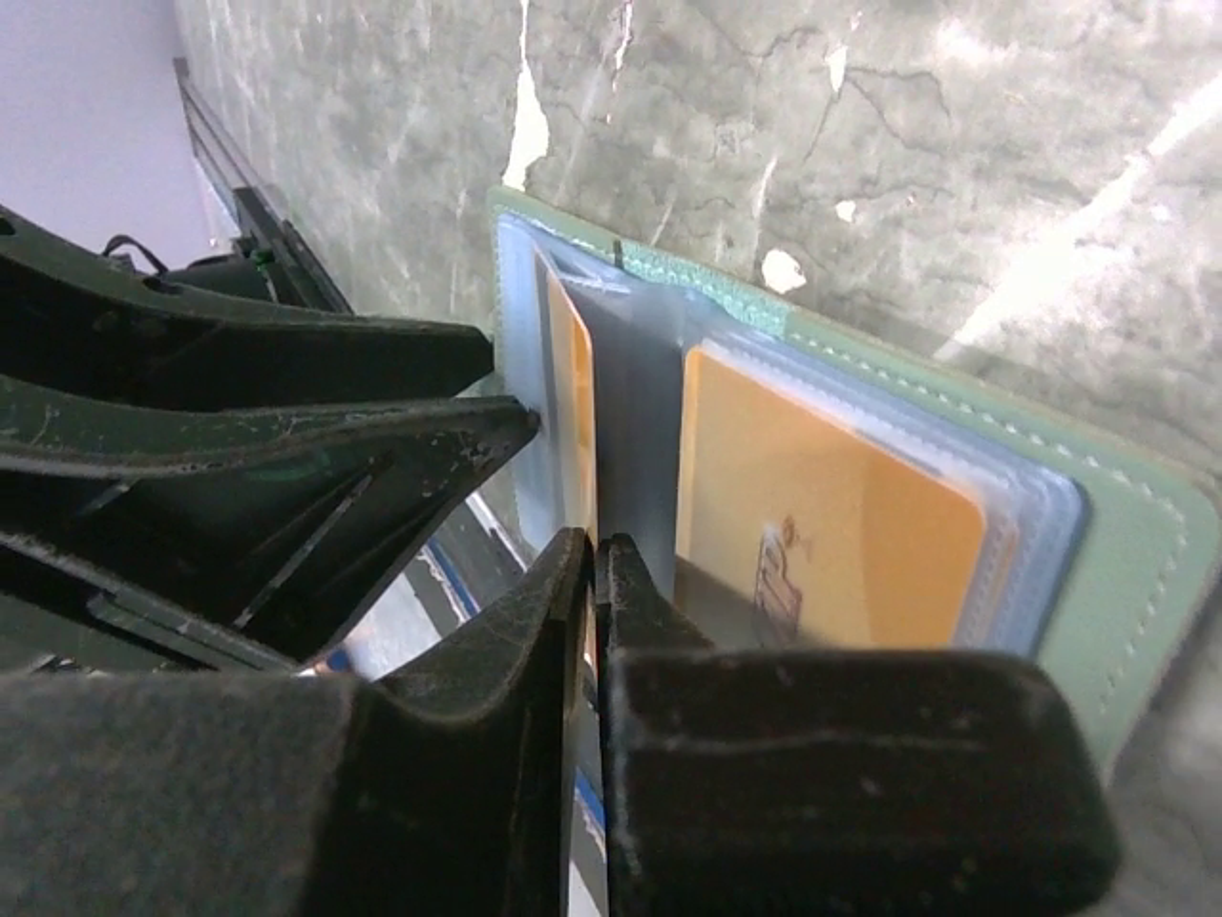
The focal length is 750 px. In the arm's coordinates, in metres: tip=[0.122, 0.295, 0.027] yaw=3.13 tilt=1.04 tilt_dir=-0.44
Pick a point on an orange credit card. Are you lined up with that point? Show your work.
Orange credit card: pixel (837, 539)
Going straight down, the gripper lands at: (650, 522)
Gap right in the image ≈ 0.048 m
Gap up in the image ≈ 0.027 m, ignoring height (the point only appears below the landing spot because of the viewpoint)
Image right, in the arm's axes = (cos(yaw), sin(yaw)) = (cos(3.13), sin(3.13)) = (-1.000, 0.012)
Image up, in the arm's axes = (-sin(yaw), cos(yaw)) = (-0.012, -1.000)
Move = gap right × image right + gap up × image up = 0.048 × (-1.000, 0.012) + 0.027 × (-0.012, -1.000) = (-0.048, -0.026) m
Goal = tip + move = (0.122, 0.295) + (-0.048, -0.026) = (0.074, 0.269) m
Length of the move = √((-0.048)² + (-0.026)²) = 0.055 m
Lined up (within 0.02 m)? 0.055 ≥ 0.02, so no
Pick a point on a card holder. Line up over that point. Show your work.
Card holder: pixel (1135, 524)
Going straight down, the gripper lands at: (650, 522)
Gap right in the image ≈ 0.079 m
Gap up in the image ≈ 0.045 m
Image right, in the arm's axes = (cos(yaw), sin(yaw)) = (cos(3.13), sin(3.13)) = (-1.000, 0.012)
Image up, in the arm's axes = (-sin(yaw), cos(yaw)) = (-0.012, -1.000)
Move = gap right × image right + gap up × image up = 0.079 × (-1.000, 0.012) + 0.045 × (-0.012, -1.000) = (-0.080, -0.044) m
Goal = tip + move = (0.122, 0.295) + (-0.080, -0.044) = (0.042, 0.251) m
Length of the move = √((-0.080)² + (-0.044)²) = 0.091 m
Lined up before moving (within 0.02 m)? 0.091 ≥ 0.02, so no
